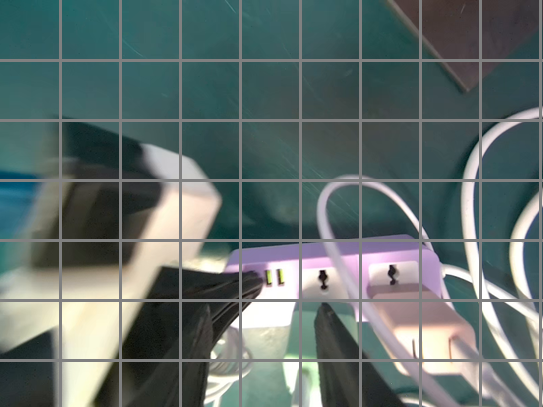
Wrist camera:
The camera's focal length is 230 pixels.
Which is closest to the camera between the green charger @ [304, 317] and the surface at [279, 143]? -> green charger @ [304, 317]
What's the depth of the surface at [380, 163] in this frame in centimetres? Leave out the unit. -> 19.1
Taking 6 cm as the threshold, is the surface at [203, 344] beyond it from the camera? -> yep
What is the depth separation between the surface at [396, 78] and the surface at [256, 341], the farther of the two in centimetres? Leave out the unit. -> 3.8
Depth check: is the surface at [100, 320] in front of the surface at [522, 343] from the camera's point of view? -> yep
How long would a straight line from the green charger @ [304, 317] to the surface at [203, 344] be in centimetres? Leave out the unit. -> 8.1
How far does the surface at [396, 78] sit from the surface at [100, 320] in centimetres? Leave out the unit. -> 22.8
